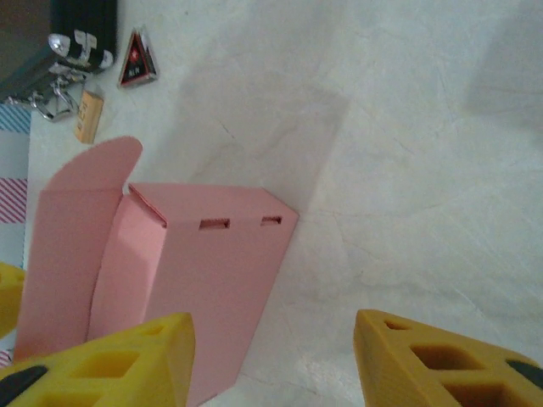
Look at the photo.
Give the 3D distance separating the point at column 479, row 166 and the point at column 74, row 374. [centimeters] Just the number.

17.5

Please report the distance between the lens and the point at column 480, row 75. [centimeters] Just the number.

15.8

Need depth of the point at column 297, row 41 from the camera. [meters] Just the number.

0.225

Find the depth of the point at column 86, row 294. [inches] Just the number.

6.7

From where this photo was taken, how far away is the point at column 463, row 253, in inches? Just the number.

6.4

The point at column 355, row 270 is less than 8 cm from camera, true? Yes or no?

No.

